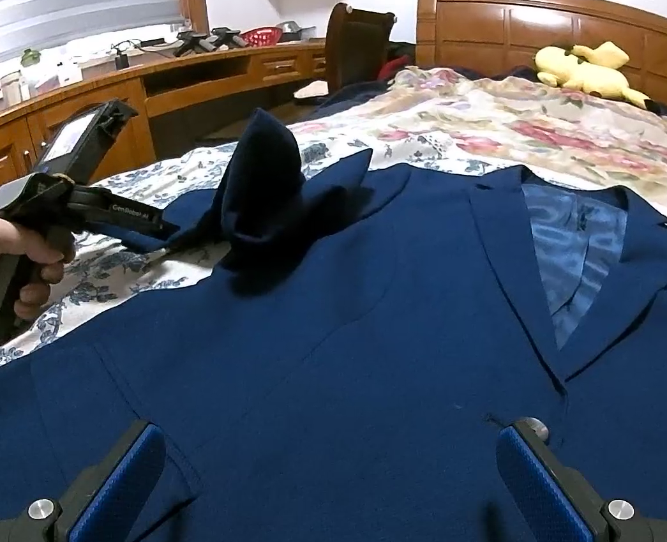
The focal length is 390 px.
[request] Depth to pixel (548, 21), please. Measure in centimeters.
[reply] approx. 133.9 cm
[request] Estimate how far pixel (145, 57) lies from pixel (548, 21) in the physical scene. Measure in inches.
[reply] approx. 69.4 in
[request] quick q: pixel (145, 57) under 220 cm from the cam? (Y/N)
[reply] Y
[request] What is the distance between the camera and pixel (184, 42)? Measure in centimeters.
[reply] approx. 144.7 cm
